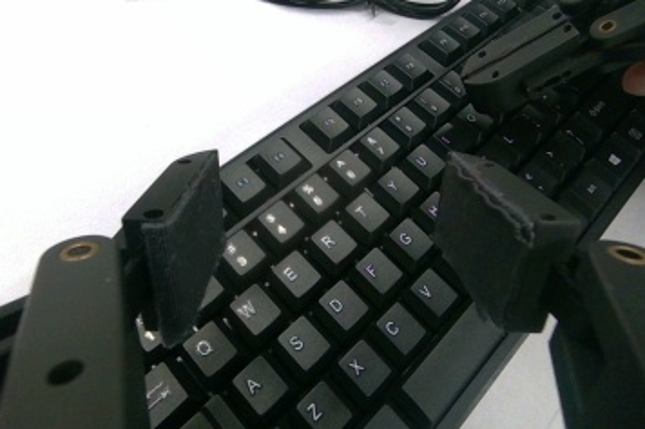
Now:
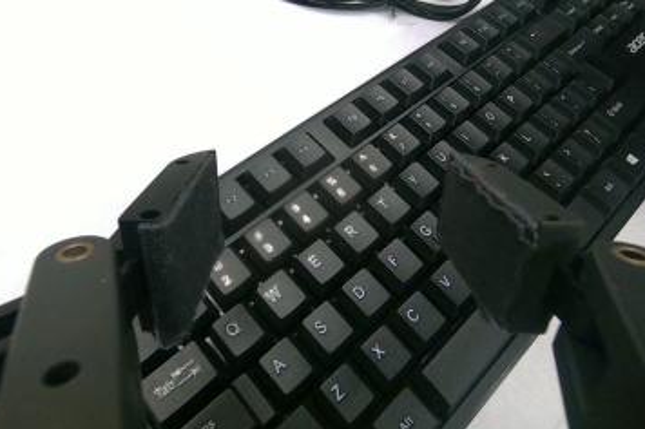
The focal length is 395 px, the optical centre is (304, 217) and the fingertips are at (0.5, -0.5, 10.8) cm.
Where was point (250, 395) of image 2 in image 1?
[223, 418]
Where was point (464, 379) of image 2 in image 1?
[446, 392]
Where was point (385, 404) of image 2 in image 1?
[363, 422]
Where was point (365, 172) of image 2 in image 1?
[342, 179]
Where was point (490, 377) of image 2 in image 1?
[472, 389]
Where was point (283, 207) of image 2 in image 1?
[257, 217]
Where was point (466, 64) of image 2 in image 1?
[447, 64]
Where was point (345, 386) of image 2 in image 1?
[321, 405]
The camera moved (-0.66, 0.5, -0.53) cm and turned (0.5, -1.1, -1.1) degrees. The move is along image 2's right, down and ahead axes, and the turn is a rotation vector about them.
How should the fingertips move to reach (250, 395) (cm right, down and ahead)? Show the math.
In image 1: (223, 418)
Lens distortion: small
Corrected for the turn = (223, 418) rotated by (-0.5, 1.1, 1.1) degrees = (227, 420)
Parallax in y = 420 - 395 = 25 px
Pixels from centre = 420 - 217 = 203 px
Depth = (focal length * move down - pixels from centre * move ahead) / parallax = (395 * 0.5 - 203 * (-0.53)) / 25 = (197.5 - (-107.59)) / 25 = 305.09 / 25 = 12.2 cm
Right of the camera = (x - centre x) * depth / focal length = (250 - 304) * 12.2 / 395 = -1.7 cm
Down from the camera = (y - centre y) * depth / focal length = (395 - 217) * 12.2 / 395 = 5.5 cm
Offset = (right, down, depth) - fingertips = (-1.7, 5.5, 12.2) - (0.5, -0.5, 10.8) = (-2.2, 6.0, 1.4) cm
Between the fingers? no
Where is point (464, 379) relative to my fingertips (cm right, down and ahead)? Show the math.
In image 1: (446, 392)
Lens distortion: small
Corrected for the turn = (446, 392) rotated by (-0.5, 1.1, 1.1) degrees = (452, 400)
Parallax in y = 400 - 379 = 21 px
Pixels from centre = 400 - 217 = 183 px
Depth = (focal length * move down - pixels from centre * move ahead) / parallax = (395 * 0.5 - 183 * (-0.53)) / 21 = (197.5 - (-96.99)) / 21 = 294.49 / 21 = 14.0 cm
Right of the camera = (x - centre x) * depth / focal length = (464 - 304) * 14.0 / 395 = 5.7 cm
Down from the camera = (y - centre y) * depth / focal length = (379 - 217) * 14.0 / 395 = 5.7 cm
Offset = (right, down, depth) - fingertips = (5.7, 5.7, 14.0) - (0.5, -0.5, 10.8) = (5.2, 6.2, 3.2) cm
Between the fingers? no
